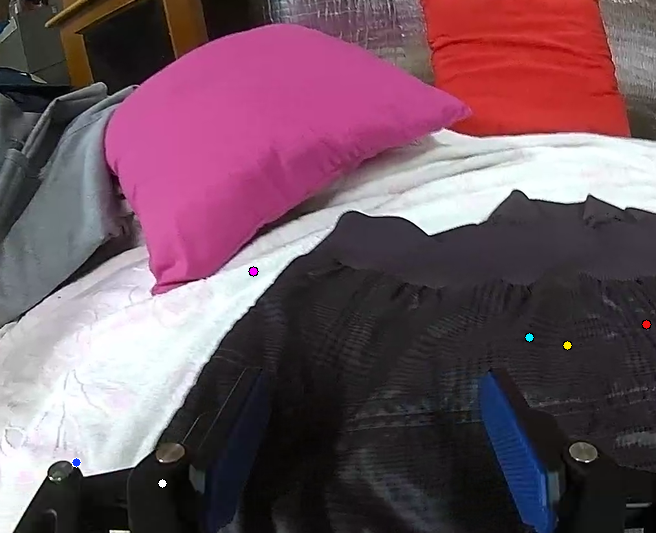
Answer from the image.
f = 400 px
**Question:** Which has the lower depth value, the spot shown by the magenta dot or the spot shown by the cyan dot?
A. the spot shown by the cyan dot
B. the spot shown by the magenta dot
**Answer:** A

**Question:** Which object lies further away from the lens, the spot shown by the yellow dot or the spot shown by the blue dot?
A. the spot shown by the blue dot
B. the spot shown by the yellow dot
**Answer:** A

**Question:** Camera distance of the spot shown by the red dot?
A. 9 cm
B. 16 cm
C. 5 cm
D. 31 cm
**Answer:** B

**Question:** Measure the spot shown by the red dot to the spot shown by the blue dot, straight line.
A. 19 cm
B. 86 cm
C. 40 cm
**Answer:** C

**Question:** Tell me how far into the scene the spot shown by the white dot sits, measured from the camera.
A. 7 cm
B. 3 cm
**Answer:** A

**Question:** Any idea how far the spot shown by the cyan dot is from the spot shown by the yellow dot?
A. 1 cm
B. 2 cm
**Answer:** B

